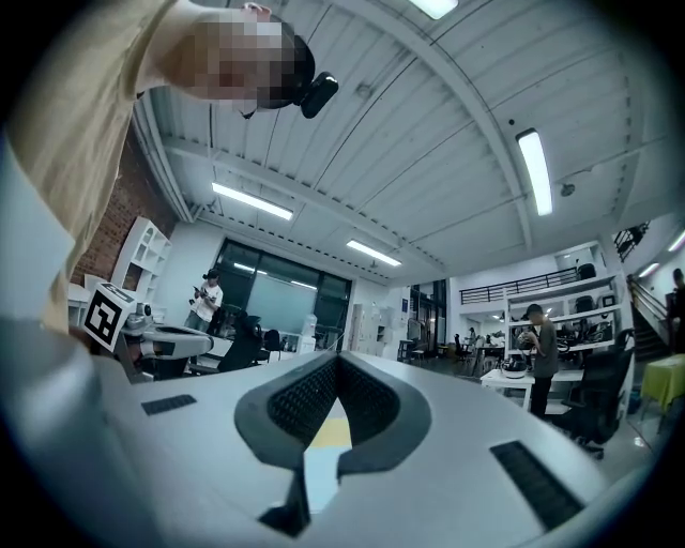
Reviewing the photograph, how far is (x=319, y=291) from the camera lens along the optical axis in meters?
5.073

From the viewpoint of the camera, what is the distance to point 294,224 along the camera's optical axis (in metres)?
3.562

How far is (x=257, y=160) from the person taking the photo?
79.03 inches

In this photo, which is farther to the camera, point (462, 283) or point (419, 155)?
point (462, 283)

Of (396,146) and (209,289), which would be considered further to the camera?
(209,289)

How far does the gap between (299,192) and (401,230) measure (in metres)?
2.080

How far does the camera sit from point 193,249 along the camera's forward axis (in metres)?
3.420

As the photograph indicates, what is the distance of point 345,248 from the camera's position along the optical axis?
14.092ft

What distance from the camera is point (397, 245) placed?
10.574 feet

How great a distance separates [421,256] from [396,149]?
259.1cm

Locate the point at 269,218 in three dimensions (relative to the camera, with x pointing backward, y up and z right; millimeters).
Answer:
(-3486, 1218, -1644)

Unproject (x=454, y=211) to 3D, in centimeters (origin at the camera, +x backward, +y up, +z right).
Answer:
(-226.6, 99.6, 190.9)

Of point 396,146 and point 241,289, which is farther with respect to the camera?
point 241,289

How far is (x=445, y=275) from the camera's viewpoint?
4175 mm

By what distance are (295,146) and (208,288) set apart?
119.85 inches

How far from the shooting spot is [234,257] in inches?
164.87

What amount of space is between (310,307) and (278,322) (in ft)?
3.482

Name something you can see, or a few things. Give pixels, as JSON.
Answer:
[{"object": "folder", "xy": [321, 477]}]
